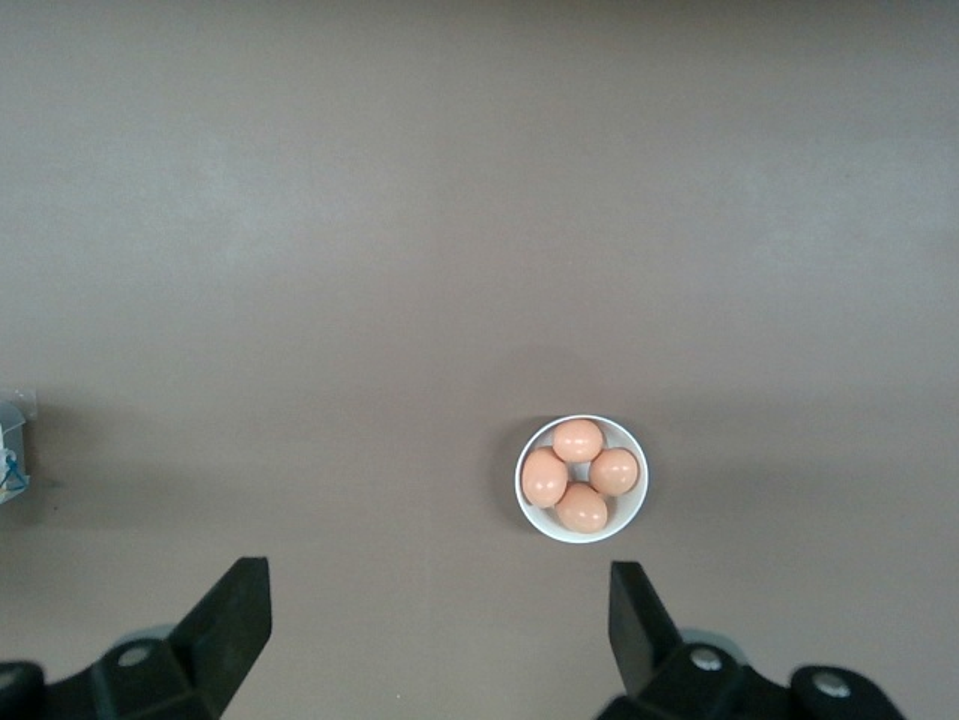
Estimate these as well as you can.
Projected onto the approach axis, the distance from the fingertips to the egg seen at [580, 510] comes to 333 millimetres.
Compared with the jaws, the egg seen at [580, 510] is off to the right.
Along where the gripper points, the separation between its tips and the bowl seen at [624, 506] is 352 millimetres.
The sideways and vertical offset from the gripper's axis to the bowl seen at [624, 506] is 142 millimetres right and 113 millimetres down.
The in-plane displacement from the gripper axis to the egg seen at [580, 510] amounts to 99 millimetres right and 110 millimetres down.
